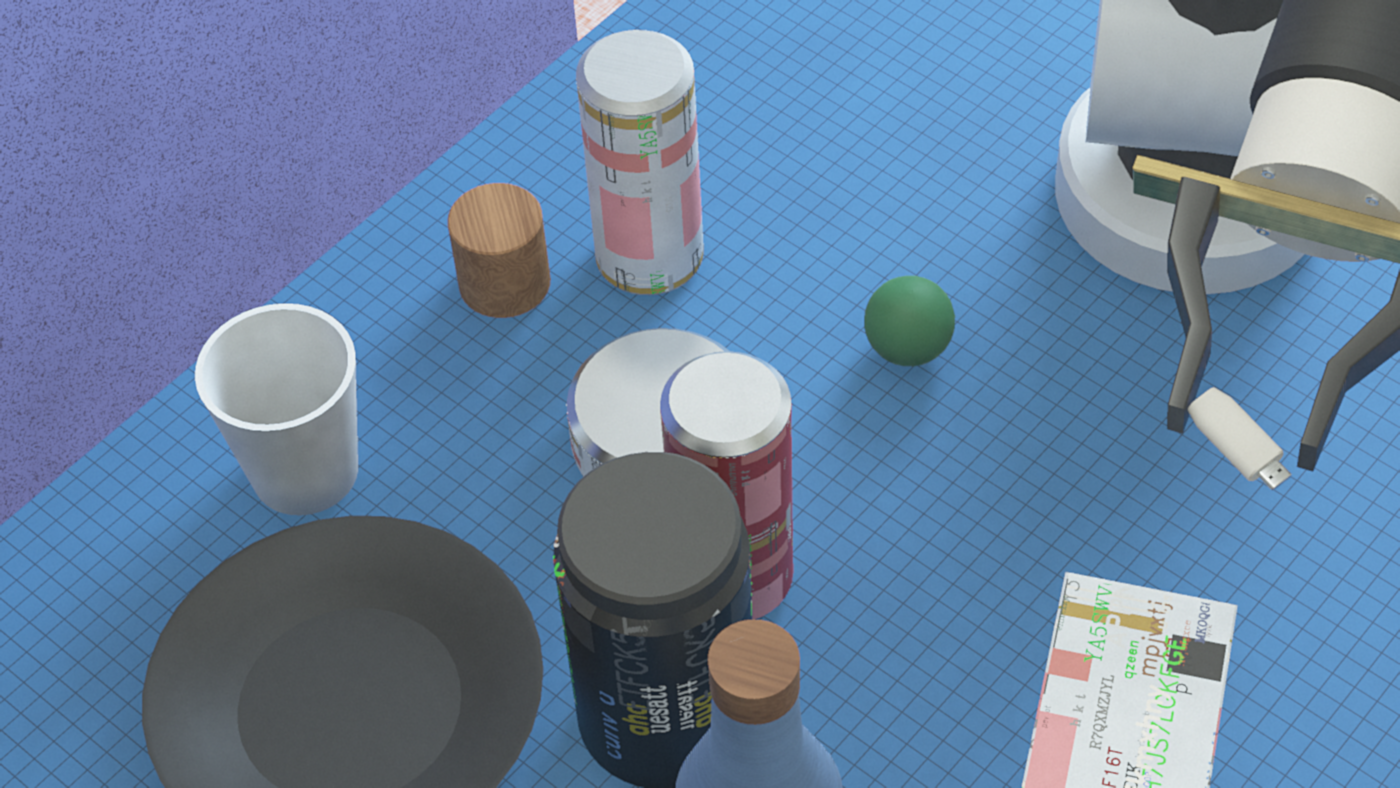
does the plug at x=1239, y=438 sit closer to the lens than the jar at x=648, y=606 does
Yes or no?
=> yes
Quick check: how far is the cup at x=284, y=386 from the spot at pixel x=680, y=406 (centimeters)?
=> 23.1 cm
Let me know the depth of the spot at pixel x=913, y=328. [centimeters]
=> 114.0 cm
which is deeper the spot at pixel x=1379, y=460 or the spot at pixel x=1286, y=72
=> the spot at pixel x=1379, y=460
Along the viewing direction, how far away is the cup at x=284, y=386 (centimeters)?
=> 113.6 cm
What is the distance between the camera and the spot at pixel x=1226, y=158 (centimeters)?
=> 115.2 cm
